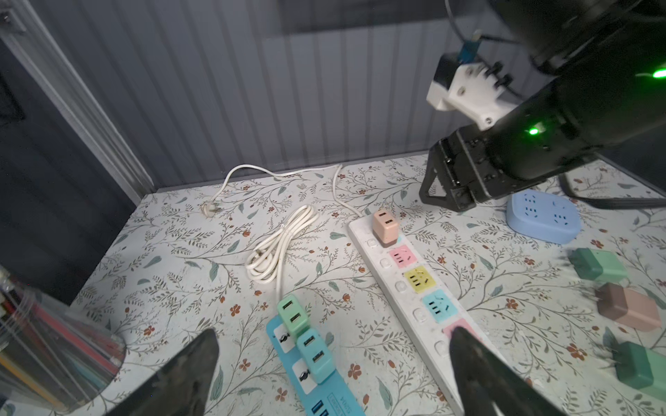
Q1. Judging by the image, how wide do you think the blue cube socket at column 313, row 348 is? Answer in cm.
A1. Somewhere near 2.6 centimeters.

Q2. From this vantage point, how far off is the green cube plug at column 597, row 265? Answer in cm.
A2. Approximately 34.1 centimeters.

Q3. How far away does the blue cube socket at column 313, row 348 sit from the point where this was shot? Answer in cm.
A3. It's 25.0 centimeters away.

